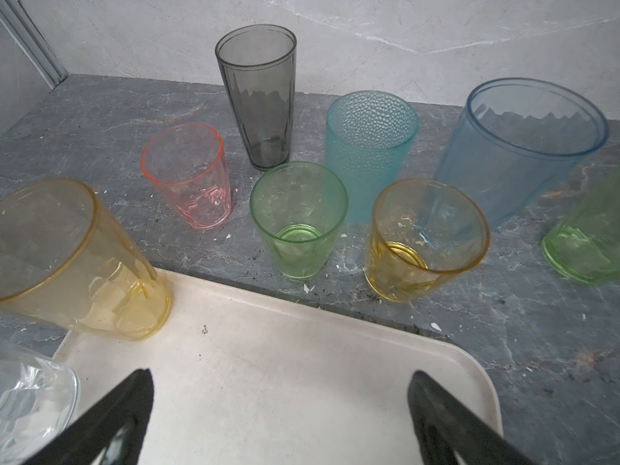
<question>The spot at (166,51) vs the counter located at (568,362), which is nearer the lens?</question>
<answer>counter located at (568,362)</answer>
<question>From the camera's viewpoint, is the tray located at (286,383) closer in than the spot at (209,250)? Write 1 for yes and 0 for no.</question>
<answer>1</answer>
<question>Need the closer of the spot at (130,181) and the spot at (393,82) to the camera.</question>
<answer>spot at (130,181)</answer>
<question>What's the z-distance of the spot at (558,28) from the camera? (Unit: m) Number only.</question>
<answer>0.367</answer>
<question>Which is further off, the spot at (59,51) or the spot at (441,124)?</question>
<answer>spot at (59,51)</answer>
